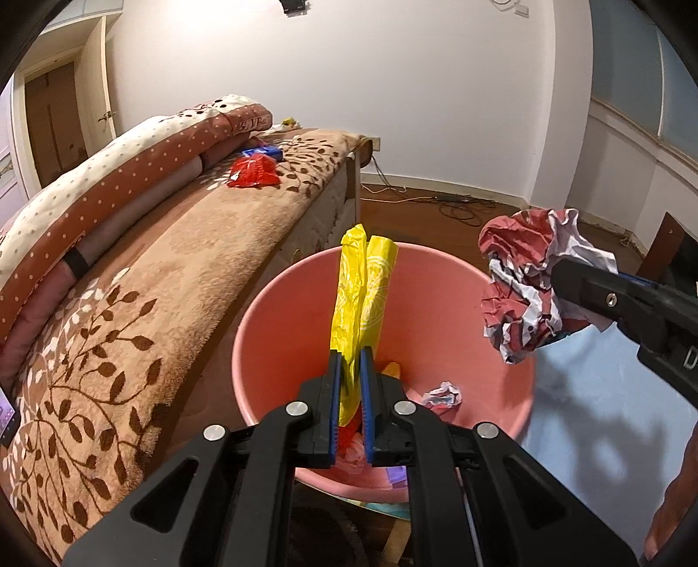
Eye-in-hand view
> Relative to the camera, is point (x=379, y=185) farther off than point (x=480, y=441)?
yes
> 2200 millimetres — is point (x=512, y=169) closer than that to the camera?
yes
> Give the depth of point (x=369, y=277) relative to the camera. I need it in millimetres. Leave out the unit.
129
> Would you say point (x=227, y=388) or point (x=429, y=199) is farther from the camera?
point (x=429, y=199)
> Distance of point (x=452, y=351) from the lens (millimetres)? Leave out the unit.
273
